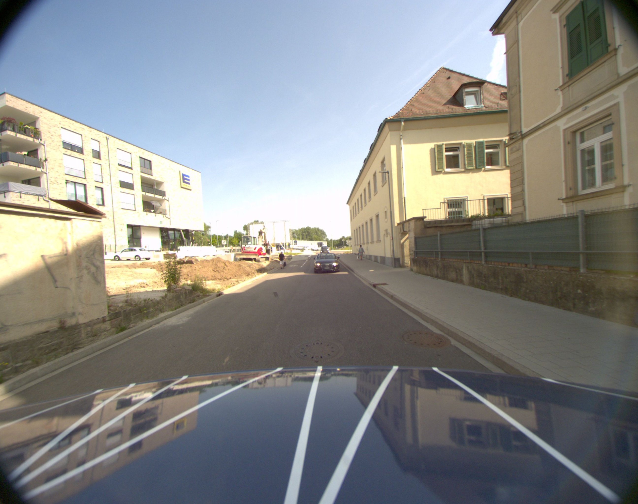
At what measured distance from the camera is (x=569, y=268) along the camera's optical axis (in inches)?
167

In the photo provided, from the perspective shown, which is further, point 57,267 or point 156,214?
point 156,214

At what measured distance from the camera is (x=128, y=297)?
7.44 metres

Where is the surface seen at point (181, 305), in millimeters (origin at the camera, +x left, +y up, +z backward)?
(4447, -1617, -7193)

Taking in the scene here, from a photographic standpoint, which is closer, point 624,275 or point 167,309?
point 624,275

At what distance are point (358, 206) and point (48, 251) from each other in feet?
90.9

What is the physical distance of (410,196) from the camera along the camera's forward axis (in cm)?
1414

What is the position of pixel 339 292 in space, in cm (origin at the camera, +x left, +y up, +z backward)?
(-76, -150, -893)

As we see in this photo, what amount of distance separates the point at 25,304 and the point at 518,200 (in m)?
14.0

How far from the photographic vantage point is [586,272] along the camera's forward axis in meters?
3.96

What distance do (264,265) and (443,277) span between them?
15.6m

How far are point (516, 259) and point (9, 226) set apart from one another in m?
9.72

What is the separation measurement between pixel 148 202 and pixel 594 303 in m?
50.9

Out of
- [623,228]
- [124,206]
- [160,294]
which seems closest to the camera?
[623,228]

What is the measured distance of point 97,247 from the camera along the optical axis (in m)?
4.64

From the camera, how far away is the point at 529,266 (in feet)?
16.9

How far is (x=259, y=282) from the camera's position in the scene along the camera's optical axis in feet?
44.9

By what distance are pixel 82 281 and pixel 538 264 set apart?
9.41 meters

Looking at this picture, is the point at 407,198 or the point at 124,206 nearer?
the point at 407,198

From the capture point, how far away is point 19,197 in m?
22.9

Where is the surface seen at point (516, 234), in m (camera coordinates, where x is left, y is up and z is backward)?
(-4.76, 0.48, -5.45)

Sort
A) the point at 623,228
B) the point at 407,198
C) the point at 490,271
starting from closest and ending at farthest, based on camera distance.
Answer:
the point at 623,228
the point at 490,271
the point at 407,198

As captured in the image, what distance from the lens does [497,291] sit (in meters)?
5.89
